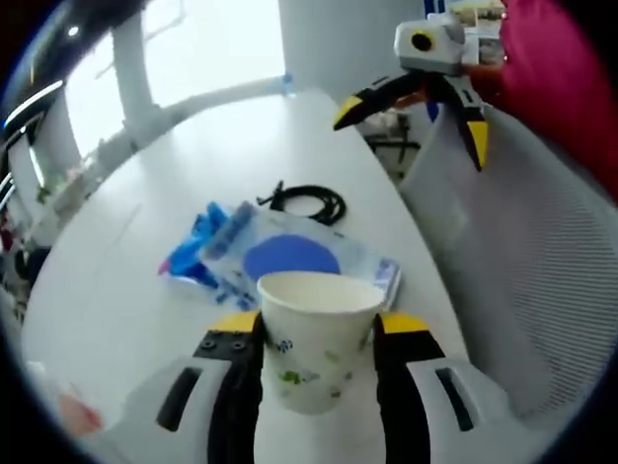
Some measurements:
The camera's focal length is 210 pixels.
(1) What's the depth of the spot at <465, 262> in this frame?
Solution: It's 19.7 cm away.
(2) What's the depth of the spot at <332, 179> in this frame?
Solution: It's 37.0 cm away.
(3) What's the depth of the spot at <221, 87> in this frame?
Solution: It's 186.1 cm away.
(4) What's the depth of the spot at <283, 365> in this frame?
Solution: It's 9.0 cm away.
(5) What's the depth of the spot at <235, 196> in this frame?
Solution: It's 35.9 cm away.
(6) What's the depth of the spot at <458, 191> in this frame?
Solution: It's 21.4 cm away.
